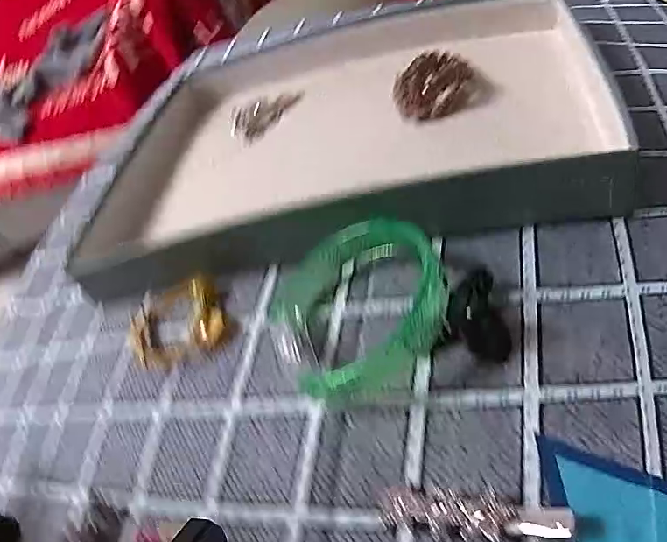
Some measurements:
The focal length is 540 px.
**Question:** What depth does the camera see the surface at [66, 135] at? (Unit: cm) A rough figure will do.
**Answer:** 109 cm

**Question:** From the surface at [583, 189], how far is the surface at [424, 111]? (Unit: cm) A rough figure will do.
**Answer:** 12 cm

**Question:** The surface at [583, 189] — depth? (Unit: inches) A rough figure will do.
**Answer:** 8 in

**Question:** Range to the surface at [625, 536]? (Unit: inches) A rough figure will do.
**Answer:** 5 in

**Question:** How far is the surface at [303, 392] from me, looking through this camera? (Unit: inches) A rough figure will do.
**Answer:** 8 in

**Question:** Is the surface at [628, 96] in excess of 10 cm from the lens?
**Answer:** yes

